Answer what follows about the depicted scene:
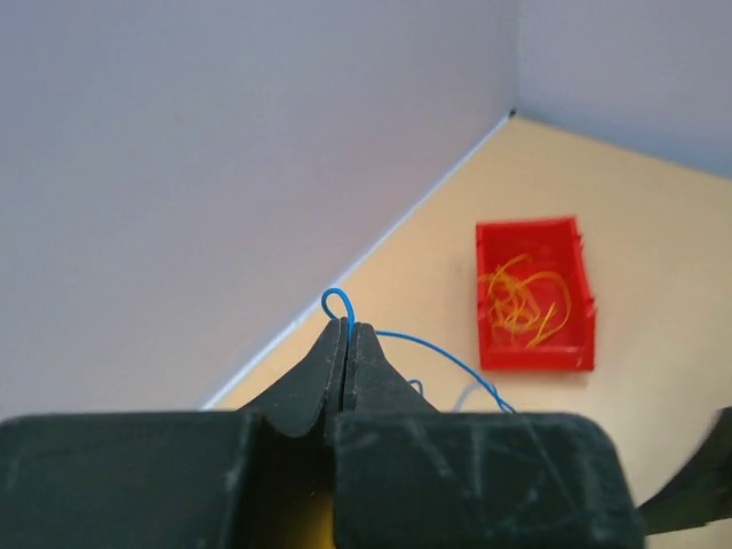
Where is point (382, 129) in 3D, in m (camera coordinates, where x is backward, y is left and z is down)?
(-0.593, -0.018, -0.200)

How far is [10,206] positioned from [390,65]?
42.2cm

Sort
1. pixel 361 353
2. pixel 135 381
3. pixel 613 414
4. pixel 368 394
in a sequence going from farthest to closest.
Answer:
1. pixel 135 381
2. pixel 613 414
3. pixel 361 353
4. pixel 368 394

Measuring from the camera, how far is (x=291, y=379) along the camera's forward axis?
9.5cm

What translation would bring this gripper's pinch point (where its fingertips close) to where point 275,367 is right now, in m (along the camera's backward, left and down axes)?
(-0.456, 0.122, 0.101)

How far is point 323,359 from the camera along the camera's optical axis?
10.6 cm

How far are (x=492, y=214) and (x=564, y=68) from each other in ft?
0.868

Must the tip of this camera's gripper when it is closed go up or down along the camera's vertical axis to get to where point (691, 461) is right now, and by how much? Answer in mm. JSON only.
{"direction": "down", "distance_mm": 97}

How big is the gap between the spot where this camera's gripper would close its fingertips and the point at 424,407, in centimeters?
7.4

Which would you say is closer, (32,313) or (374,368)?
(374,368)

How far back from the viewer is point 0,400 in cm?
40.7

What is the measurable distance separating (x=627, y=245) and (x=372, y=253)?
351 millimetres

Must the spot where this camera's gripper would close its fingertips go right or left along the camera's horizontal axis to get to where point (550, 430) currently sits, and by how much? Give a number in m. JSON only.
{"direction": "right", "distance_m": 0.019}

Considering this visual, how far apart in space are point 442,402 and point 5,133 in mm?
475

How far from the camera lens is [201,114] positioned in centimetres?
41.4

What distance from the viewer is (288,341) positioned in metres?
0.626

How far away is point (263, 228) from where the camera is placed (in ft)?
1.736

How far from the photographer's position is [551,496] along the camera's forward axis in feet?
0.098

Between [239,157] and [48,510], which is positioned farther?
[239,157]

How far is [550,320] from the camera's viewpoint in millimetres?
542

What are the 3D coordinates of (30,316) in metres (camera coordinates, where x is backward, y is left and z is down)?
(-0.390, 0.298, 0.031)

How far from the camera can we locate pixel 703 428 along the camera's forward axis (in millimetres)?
446

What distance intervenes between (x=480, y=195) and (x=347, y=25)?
33.1 cm

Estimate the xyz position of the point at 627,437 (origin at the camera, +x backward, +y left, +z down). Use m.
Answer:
(-0.457, -0.266, 0.161)

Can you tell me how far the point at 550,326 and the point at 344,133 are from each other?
34.3 cm

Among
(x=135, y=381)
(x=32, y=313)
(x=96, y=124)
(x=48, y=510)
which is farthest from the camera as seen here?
(x=135, y=381)

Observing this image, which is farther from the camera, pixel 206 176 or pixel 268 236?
pixel 268 236
